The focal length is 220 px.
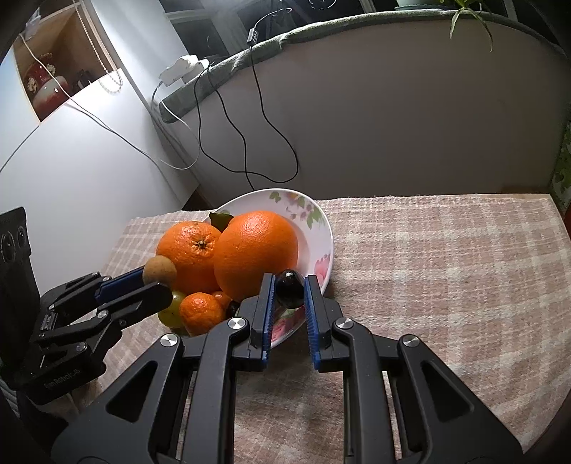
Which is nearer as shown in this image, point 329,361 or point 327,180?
point 329,361

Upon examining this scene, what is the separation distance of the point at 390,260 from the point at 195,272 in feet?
0.54

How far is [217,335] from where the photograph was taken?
2.77 inches

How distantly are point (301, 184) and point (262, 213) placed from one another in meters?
0.46

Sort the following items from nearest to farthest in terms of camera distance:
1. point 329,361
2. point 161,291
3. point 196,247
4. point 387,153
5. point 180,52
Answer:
point 329,361, point 161,291, point 196,247, point 387,153, point 180,52

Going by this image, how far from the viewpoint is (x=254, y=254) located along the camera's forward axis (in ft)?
0.47

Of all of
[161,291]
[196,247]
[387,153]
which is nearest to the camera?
[161,291]

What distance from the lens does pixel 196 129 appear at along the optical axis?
53.4cm

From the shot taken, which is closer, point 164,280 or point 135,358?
point 164,280

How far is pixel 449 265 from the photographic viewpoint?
14.0cm

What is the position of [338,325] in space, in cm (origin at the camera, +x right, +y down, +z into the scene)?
(2.0, 3.9, 7.7)

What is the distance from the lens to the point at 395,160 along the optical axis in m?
0.46

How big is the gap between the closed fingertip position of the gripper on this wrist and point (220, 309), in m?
0.06

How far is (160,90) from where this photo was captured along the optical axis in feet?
1.65

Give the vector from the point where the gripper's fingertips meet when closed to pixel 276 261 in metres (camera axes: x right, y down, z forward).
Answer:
(-0.008, -0.012, 0.019)

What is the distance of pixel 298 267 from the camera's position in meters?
0.18

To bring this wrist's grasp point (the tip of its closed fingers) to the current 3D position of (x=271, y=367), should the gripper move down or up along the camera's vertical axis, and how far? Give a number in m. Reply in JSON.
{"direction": "down", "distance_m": 0.073}

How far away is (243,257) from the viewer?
5.64 inches

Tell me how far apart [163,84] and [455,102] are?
0.78 metres

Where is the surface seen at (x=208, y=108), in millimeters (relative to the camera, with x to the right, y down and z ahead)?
(-194, -291, 467)

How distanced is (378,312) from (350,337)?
0.293 ft

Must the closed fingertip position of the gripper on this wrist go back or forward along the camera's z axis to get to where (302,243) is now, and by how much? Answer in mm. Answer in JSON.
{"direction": "forward", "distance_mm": 64}

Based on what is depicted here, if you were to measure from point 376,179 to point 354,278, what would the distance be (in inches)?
16.51

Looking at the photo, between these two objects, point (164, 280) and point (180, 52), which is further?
point (180, 52)

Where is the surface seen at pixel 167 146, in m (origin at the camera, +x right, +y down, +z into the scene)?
(-0.386, -0.254, 0.604)

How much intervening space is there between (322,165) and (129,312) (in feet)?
1.71

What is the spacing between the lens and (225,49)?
2.876ft
